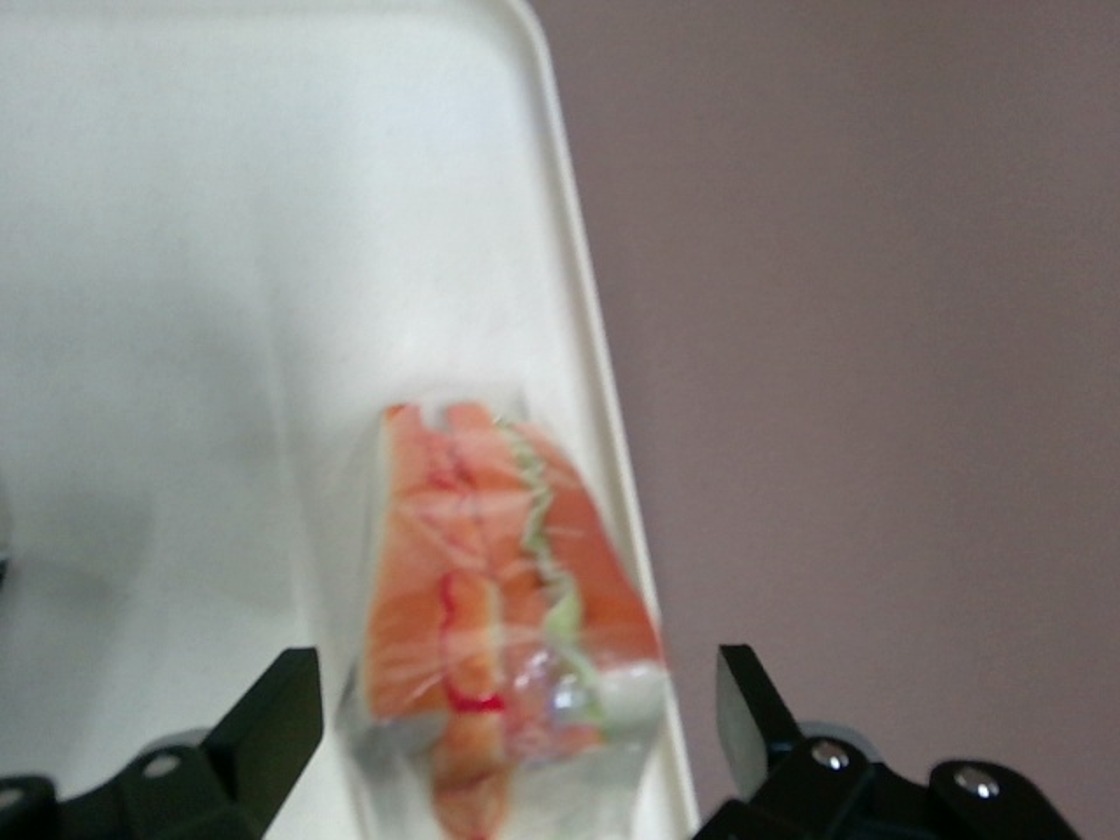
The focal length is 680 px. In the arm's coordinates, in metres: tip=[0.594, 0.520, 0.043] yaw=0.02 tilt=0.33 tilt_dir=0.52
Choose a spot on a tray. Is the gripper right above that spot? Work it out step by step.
Tray: at (289, 217)
Where the gripper would land: (525, 652)
Error right in the image ≈ -0.055 m
Error up in the image ≈ 0.113 m
Image right, in the arm's axes = (cos(yaw), sin(yaw)) = (cos(0.02), sin(0.02)) = (1.000, 0.020)
Image up, in the arm's axes = (-sin(yaw), cos(yaw)) = (-0.020, 1.000)
Move = error right × image right + error up × image up = -0.055 × (1.000, 0.020) + 0.113 × (-0.020, 1.000) = (-0.057, 0.112) m
New position = tip + move = (0.594, 0.520) + (-0.057, 0.112) = (0.537, 0.632) m
Distance to move = √((-0.057)² + 0.112²) = 0.126 m
Lined up (within 0.02 m)? 0.126 ≥ 0.02, so no
